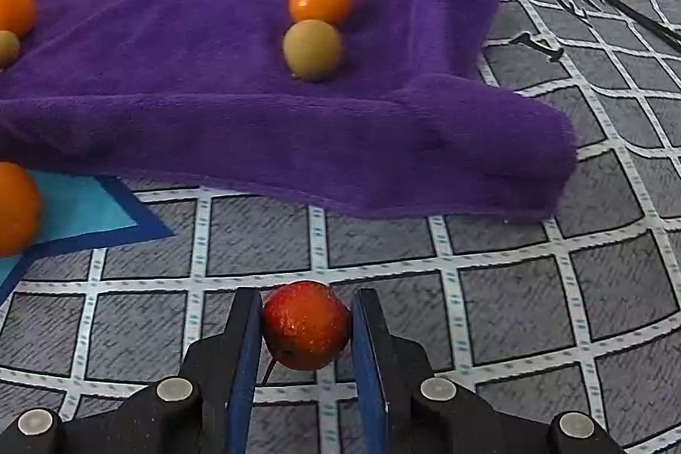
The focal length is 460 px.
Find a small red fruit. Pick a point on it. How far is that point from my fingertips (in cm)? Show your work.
Where the fingertips would meet: pixel (309, 311), depth: about 12.9 cm
Small red fruit: pixel (306, 322), depth: about 10.6 cm
Ahead = object depth - fingertip depth = 10.6 - 12.9 = -2.3 cm
Right of the fingertips: about -0.1 cm
Down from the fingertips: about -0.4 cm
Straight-line distance = sqrt(ahead^2 + right^2 + down^2) = sqrt((-2.3)^2 + (-0.1)^2 + (-0.4)^2) = 2.3 cm
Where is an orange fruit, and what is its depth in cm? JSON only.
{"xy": [0, 207], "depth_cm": 15.0}
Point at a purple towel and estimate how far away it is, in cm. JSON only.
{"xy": [149, 69], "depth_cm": 22.0}
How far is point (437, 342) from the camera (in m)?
0.133
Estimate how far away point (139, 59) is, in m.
0.227
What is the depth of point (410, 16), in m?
0.203
